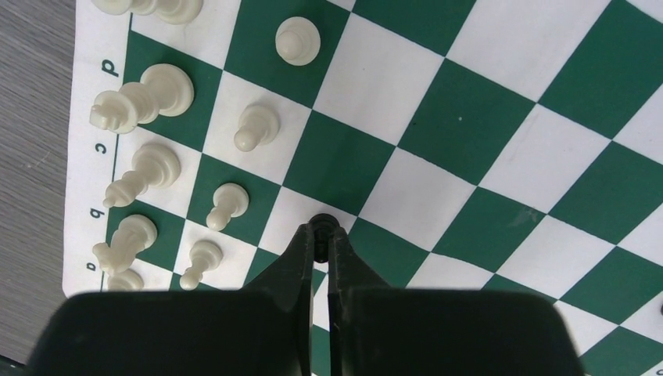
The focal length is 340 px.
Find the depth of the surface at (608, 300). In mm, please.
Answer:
164
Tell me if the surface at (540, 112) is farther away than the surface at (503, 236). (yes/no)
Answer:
no
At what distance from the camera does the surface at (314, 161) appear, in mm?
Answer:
143
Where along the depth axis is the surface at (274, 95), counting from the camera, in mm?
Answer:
132
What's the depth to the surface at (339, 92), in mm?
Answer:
129
